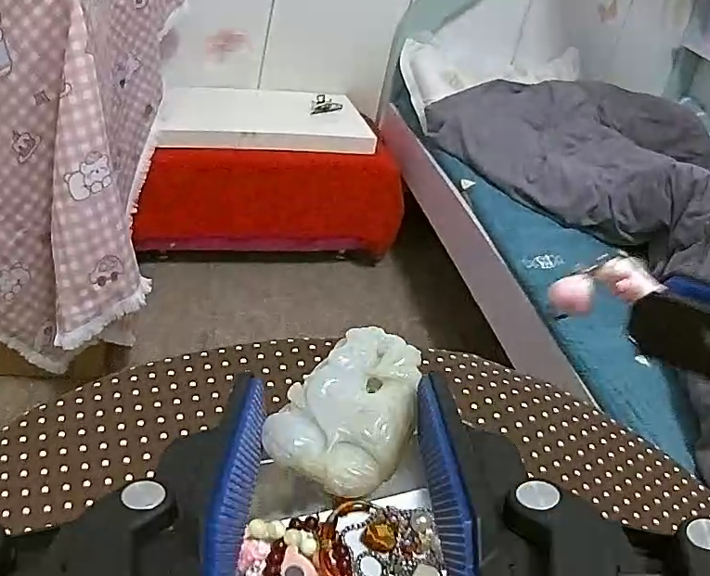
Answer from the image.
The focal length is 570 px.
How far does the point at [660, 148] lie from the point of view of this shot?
approximately 136.4 cm
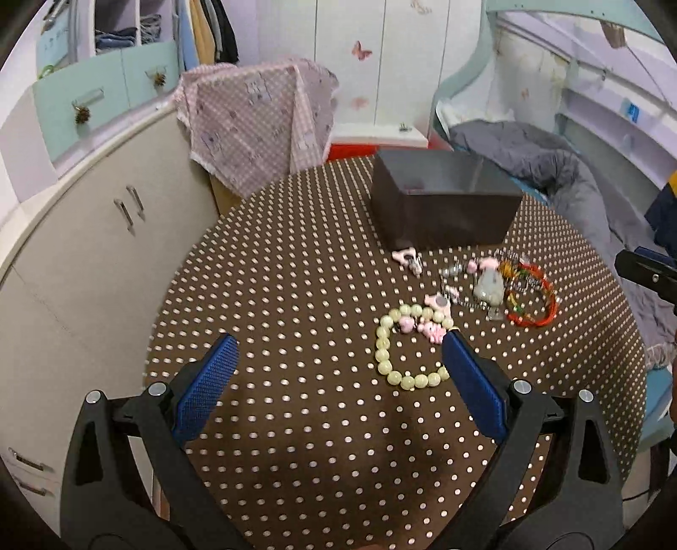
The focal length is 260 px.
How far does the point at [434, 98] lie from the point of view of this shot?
approximately 137.2 cm
